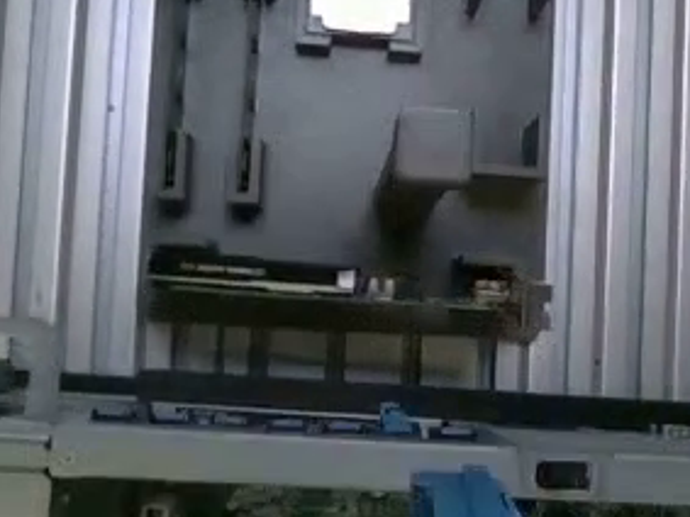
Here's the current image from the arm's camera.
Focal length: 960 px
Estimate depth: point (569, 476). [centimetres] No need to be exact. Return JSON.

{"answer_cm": 32}

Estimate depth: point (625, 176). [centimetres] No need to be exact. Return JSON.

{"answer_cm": 51}

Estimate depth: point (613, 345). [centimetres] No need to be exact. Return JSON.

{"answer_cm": 50}

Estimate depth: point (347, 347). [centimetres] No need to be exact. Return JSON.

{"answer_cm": 49}

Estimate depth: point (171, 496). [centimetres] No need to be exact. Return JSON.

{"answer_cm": 46}

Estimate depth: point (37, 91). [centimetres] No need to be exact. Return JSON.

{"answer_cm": 51}

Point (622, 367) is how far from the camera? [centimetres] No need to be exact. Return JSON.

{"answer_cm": 50}

